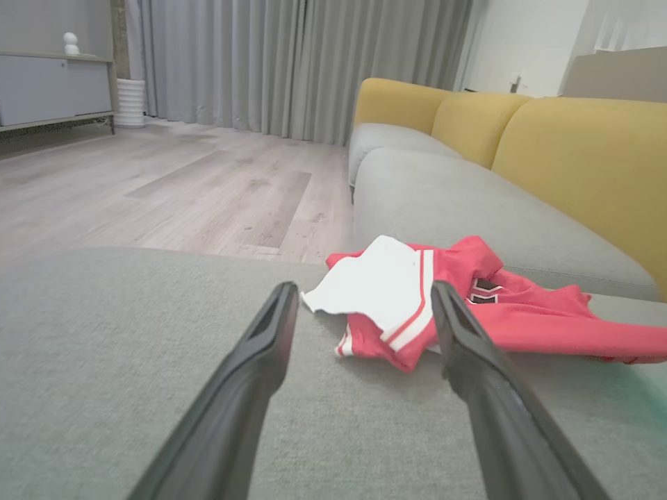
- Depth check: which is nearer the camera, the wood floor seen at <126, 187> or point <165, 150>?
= wood floor seen at <126, 187>
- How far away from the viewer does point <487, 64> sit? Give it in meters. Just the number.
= 2.53
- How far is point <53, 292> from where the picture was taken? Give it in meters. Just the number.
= 0.31
